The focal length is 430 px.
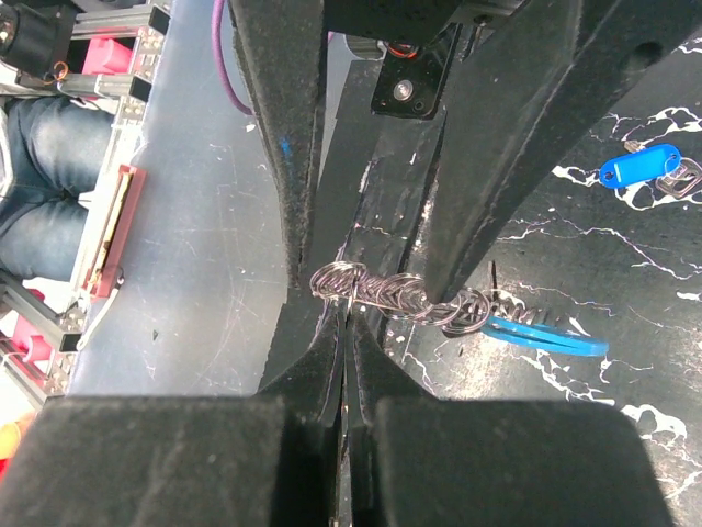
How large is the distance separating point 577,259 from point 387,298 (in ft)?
0.750

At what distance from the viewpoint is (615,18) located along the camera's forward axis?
2.90 inches

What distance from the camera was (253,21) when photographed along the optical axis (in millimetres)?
74

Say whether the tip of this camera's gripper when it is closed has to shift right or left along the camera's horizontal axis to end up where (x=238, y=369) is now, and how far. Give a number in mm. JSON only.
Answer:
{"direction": "left", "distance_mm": 128}

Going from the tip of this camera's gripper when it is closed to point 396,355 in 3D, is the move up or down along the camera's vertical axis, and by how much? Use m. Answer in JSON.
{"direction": "down", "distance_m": 0.060}

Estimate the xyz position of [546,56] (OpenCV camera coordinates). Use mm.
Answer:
(39, -42, 84)

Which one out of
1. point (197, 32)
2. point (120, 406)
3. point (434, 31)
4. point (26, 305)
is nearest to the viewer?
point (120, 406)

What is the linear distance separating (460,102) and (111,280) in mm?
651

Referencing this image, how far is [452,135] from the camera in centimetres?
12.6

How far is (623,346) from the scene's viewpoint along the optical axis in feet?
0.979

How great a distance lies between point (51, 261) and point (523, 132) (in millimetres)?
917

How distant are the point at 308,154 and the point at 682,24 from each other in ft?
0.235

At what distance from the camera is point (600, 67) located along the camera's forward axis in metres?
0.080

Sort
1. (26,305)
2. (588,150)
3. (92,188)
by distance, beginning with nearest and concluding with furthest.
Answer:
(588,150) < (26,305) < (92,188)

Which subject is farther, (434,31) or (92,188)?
(92,188)

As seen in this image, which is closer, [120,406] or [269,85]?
[120,406]

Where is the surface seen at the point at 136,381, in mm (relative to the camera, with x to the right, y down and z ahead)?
(-299, 158, 595)

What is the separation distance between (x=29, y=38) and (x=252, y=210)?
624 mm

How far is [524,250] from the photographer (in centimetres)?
34.2

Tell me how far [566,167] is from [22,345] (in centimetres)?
93.3

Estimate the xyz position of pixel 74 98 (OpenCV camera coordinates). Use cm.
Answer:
(-53.8, -32.9, 82.5)

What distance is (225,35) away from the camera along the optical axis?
1.910ft

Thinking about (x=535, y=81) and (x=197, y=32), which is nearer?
(x=535, y=81)

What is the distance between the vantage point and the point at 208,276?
539mm

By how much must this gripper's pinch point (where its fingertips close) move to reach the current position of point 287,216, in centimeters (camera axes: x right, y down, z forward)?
(-1.4, -3.2, -4.5)

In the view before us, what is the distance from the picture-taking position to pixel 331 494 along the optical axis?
63 mm

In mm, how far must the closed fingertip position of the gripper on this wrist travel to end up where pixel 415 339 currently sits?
244
